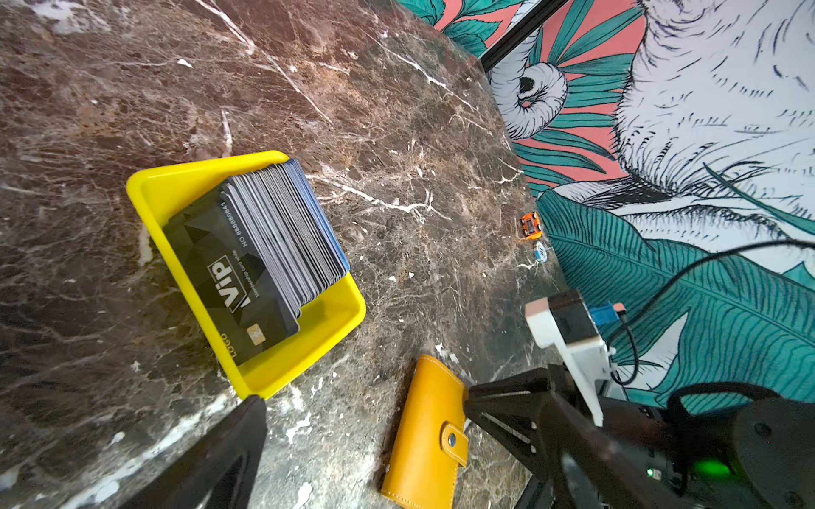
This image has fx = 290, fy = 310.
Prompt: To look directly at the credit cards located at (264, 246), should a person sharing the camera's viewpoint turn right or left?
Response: left

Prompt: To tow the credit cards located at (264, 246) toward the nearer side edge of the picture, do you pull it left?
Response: yes

